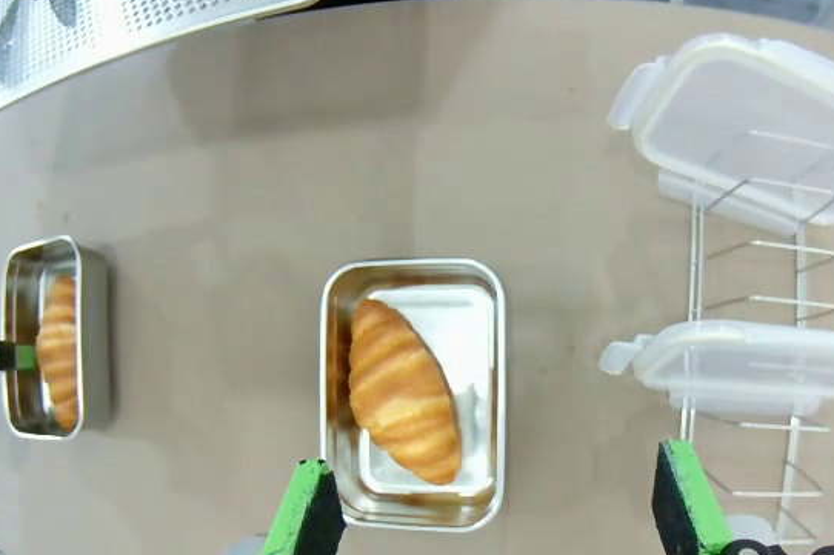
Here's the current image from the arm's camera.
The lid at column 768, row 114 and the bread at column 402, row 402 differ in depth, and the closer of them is the lid.
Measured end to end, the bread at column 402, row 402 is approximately 14.0 centimeters.
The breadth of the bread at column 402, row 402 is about 6.9 centimeters.
